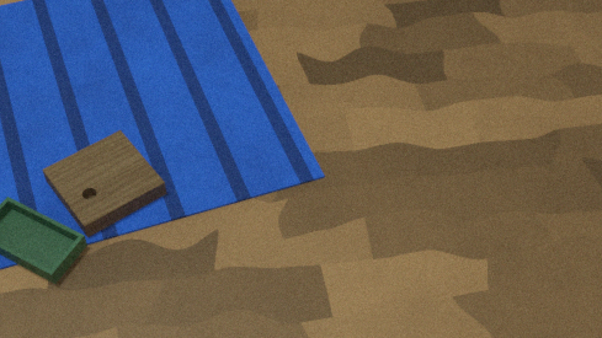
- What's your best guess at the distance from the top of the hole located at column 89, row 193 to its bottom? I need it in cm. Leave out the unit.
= 1.0
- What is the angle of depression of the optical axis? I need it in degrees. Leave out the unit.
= 51
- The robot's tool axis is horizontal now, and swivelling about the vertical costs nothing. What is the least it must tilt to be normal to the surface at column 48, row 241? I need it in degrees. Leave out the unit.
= 90
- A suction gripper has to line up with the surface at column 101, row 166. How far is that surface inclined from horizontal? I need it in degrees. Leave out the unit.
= 0
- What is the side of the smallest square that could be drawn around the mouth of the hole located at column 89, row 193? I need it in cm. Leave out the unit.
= 1.1
